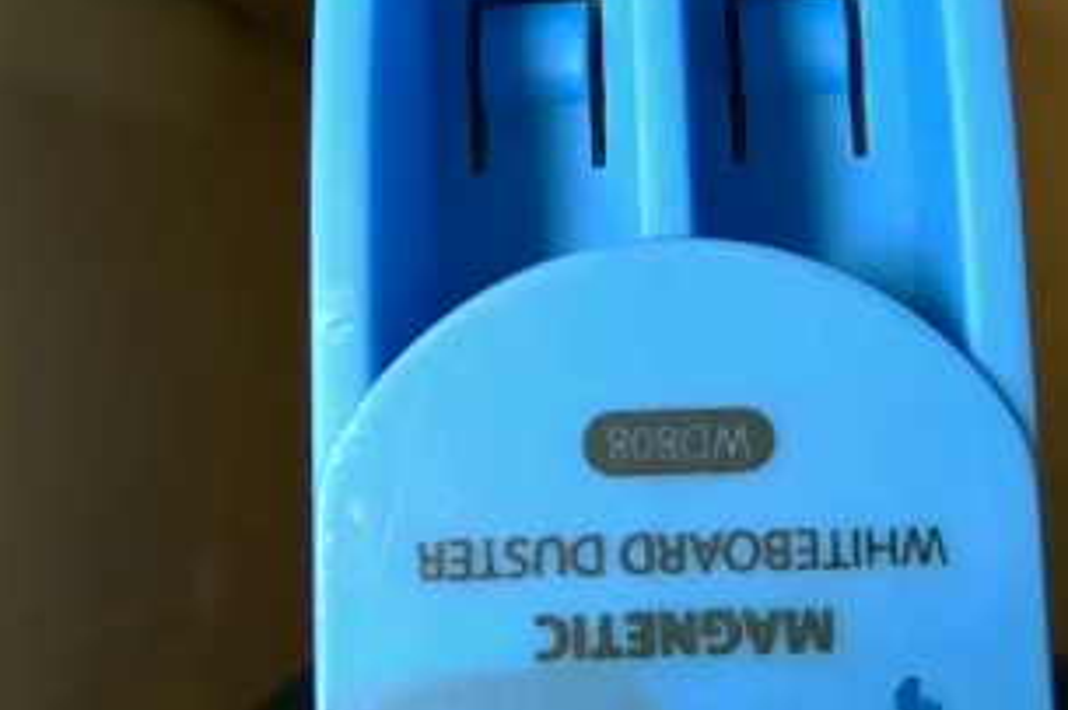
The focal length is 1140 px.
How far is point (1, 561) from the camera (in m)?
0.101
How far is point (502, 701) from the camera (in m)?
0.075
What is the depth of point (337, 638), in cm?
7.5
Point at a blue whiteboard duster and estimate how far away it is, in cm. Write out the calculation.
Pixel: (684, 666)
Endpoints: (313, 348), (1028, 336)
Span in pixels = √((1028 − 313)² + (348 − 336)²) = 715 px
Real span ≈ 5.1 cm
Depth = focal length × real span ÷ span in pixels = 1140 × 5.1 ÷ 715 = 8.1 cm
